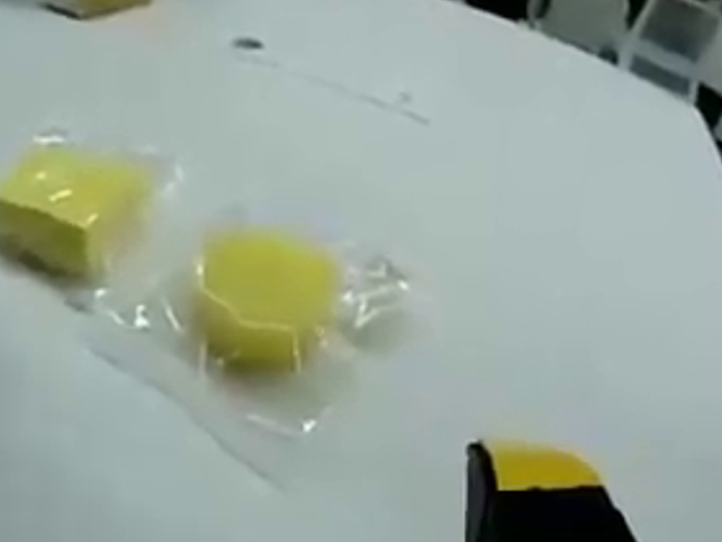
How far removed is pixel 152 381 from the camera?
0.869 ft

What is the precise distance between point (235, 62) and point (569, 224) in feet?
1.307

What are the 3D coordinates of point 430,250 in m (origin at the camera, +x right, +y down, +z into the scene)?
(0.051, -0.014, 0.398)

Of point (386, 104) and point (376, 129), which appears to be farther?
point (386, 104)

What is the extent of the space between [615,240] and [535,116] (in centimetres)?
23.2

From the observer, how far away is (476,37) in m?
0.842

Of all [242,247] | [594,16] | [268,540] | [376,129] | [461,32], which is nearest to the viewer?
[268,540]

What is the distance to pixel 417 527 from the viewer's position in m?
0.243

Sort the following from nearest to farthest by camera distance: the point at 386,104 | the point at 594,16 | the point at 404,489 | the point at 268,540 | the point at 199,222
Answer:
the point at 268,540
the point at 404,489
the point at 199,222
the point at 386,104
the point at 594,16

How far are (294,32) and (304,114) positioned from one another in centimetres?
24.4

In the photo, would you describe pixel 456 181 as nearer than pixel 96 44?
Yes

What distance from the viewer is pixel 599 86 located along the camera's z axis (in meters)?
0.815

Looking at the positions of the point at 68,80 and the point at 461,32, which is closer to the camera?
the point at 68,80

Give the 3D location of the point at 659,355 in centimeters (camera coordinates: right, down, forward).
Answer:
(23.4, 6.8, 37.0)

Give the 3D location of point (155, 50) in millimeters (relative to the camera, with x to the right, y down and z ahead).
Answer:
(-232, -261, 566)

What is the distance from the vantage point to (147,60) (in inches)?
21.29

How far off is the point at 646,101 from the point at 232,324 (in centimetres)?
86.5

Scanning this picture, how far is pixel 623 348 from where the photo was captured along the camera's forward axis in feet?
1.204

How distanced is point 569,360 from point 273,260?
0.209 meters

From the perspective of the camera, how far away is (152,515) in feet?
0.701

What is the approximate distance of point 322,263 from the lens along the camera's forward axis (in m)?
0.302

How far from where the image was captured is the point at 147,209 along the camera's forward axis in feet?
1.181

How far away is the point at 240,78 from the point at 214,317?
35.5 cm
